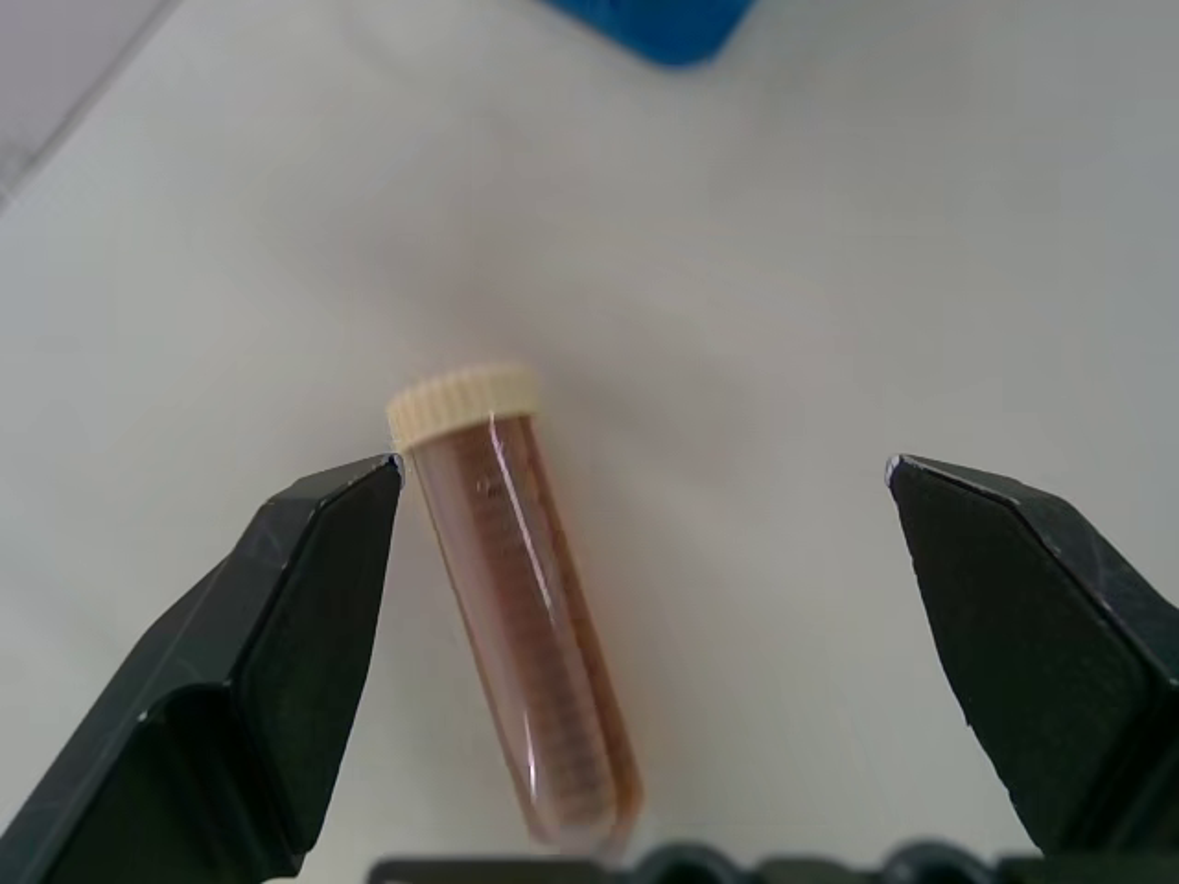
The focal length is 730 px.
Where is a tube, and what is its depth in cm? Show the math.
Pixel: (525, 610)
Edges: (467, 631), (585, 601)
Apparent span = sqrt((585 - 467)^2 + (631 - 601)^2) = 122 px
Real span: about 2.9 cm
Depth = focal length * real span / apparent span = 730 * 2.9 / 122 = 17.4 cm
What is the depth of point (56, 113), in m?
0.226
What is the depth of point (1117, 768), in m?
0.062
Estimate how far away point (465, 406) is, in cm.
17.0
